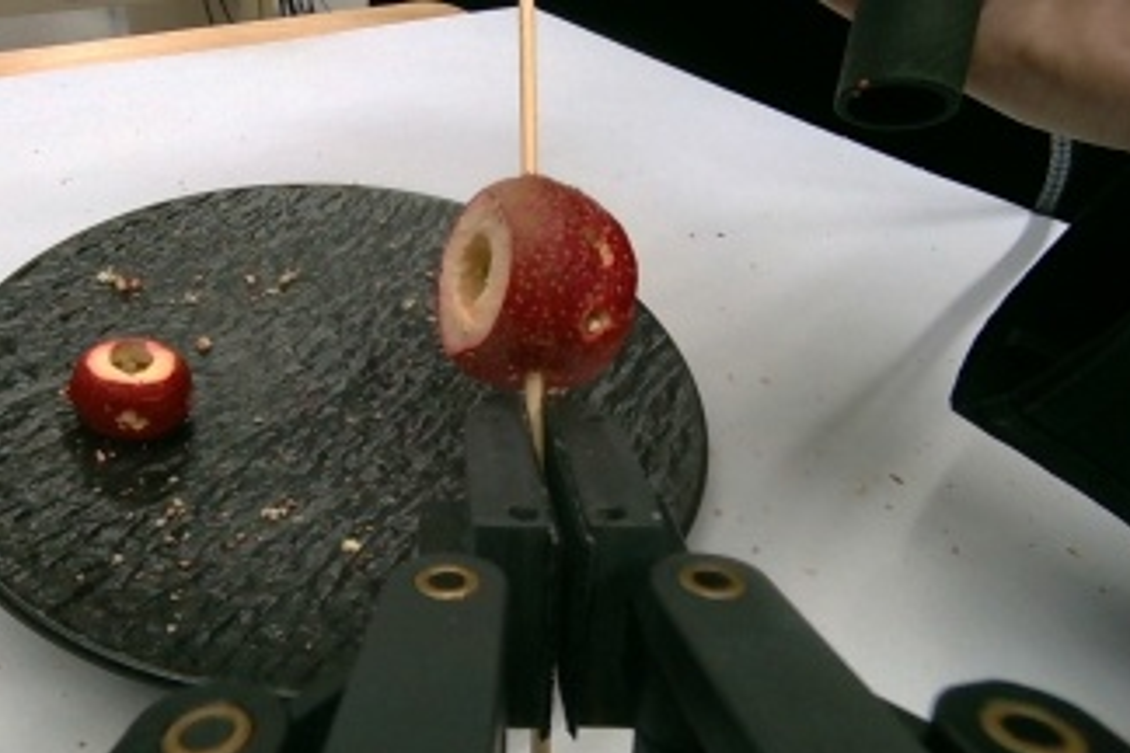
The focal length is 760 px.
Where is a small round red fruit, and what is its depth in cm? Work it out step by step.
Position in the image: (130, 374)
Endpoints: (68, 388), (190, 388)
Apparent span = 190 - 68 = 122 px
Actual span ≈ 2.9 cm
Distance from the camera = focal length · actual span / apparent span = 760 · 2.9 / 122 = 18.1 cm
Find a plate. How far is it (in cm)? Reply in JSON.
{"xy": [193, 552], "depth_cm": 17.4}
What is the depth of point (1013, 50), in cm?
15.5
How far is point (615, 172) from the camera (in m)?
0.39
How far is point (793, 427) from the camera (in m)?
0.26
